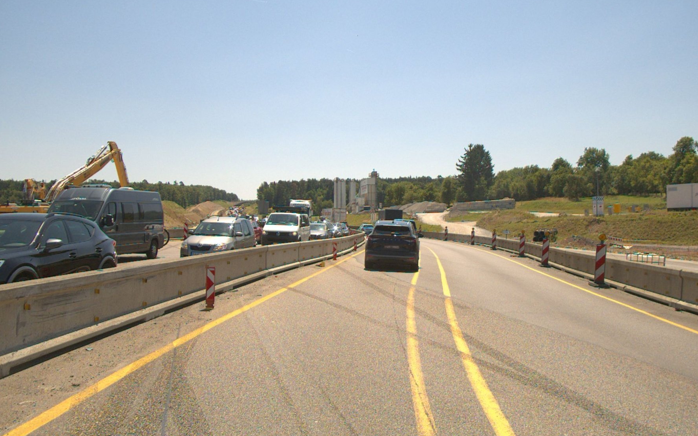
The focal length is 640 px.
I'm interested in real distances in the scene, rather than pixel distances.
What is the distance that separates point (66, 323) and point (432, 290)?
9.03 m

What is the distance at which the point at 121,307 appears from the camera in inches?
341

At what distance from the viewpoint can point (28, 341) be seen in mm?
6470

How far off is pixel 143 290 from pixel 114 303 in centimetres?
96

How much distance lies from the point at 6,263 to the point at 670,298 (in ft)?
42.0

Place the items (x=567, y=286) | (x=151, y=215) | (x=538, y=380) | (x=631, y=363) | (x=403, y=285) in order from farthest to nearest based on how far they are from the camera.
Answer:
(x=151, y=215), (x=567, y=286), (x=403, y=285), (x=631, y=363), (x=538, y=380)

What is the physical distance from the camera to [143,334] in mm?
8183

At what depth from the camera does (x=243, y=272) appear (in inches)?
594

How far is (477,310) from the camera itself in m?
11.3

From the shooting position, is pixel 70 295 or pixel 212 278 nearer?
pixel 70 295

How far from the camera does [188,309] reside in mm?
10755

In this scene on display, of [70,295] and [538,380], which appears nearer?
[538,380]

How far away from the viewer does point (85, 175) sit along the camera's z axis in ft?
152

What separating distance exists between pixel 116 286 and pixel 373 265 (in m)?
14.5

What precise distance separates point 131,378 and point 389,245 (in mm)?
14612

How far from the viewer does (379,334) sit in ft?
28.4

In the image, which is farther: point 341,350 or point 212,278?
point 212,278

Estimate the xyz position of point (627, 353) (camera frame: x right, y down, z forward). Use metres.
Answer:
(3.43, 1.59, 7.81)

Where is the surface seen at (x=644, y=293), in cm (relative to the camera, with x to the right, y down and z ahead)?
(725, 177, 1558)

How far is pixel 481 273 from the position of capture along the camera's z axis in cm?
2113

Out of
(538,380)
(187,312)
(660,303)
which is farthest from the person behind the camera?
(660,303)

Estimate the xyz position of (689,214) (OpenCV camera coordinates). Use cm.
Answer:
(4062, -36, 7567)

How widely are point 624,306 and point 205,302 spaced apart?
27.6 ft
